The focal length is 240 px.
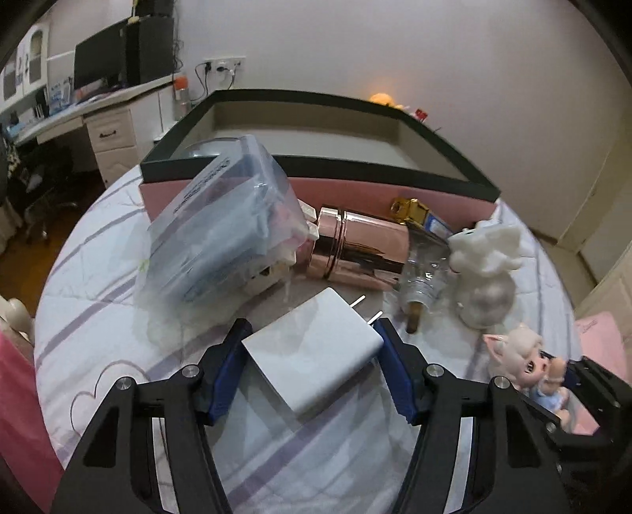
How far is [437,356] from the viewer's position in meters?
0.11

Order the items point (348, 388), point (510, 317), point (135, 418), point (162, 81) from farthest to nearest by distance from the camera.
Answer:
point (162, 81)
point (510, 317)
point (348, 388)
point (135, 418)

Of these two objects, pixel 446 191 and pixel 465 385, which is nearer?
pixel 465 385

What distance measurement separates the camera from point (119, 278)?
0.378ft

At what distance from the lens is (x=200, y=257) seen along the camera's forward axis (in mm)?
87

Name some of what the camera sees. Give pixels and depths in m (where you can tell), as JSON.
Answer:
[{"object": "clear plastic packet", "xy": [221, 229]}, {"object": "white power adapter", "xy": [316, 352], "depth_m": 0.088}, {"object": "rose-gold cylinder", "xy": [356, 249], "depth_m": 0.118}, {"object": "open dark-rimmed pink box", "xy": [316, 158], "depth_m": 0.127}]

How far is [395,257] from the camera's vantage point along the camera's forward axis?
0.397 ft

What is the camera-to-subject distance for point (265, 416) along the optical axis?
8.5cm

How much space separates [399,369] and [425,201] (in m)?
0.12

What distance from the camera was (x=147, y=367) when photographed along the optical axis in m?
0.09

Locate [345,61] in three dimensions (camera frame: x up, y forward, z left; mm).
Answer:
(1035, 949, -184)

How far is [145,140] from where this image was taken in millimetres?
835

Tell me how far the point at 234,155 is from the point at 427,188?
0.13 m

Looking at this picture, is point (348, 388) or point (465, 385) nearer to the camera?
point (465, 385)

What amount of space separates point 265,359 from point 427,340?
9.0 cm

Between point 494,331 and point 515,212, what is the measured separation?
226.6 cm

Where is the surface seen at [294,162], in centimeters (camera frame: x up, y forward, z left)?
(5.4, 12.7, 0.9)

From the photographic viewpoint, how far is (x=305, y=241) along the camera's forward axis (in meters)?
0.11
